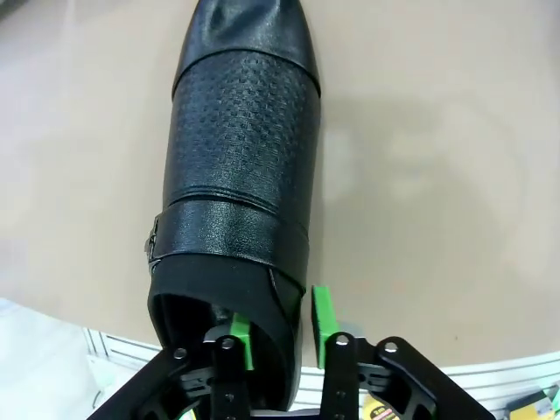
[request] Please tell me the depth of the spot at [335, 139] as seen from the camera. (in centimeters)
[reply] 18.2
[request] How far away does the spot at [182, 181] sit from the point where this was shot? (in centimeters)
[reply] 12.4
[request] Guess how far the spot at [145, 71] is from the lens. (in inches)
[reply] 7.7
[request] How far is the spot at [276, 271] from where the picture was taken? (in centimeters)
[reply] 11.7
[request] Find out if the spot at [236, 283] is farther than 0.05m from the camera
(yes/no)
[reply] yes
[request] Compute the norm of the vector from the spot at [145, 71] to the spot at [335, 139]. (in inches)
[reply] 5.5
